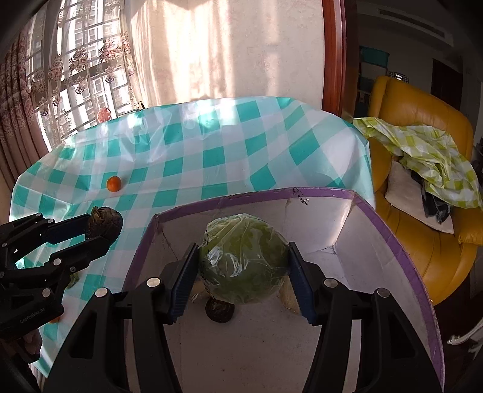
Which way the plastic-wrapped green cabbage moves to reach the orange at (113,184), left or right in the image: left.
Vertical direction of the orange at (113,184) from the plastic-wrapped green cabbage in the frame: up
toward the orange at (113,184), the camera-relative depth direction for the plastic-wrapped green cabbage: farther
